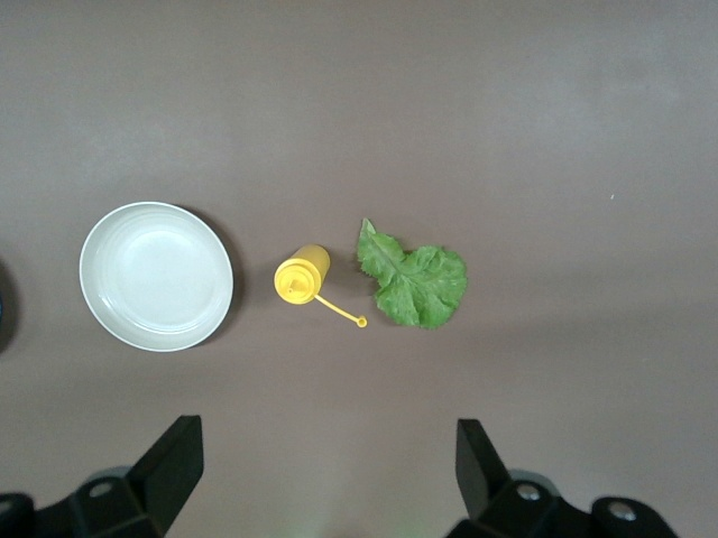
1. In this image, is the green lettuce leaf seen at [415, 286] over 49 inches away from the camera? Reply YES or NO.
NO
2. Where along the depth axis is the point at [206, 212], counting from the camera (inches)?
22.2 inches
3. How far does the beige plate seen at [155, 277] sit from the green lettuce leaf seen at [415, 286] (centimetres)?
34.5 centimetres
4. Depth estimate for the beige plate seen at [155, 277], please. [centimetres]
57.5 centimetres
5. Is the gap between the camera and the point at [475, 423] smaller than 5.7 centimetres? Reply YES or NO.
NO
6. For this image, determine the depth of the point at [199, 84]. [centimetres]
53.3 centimetres
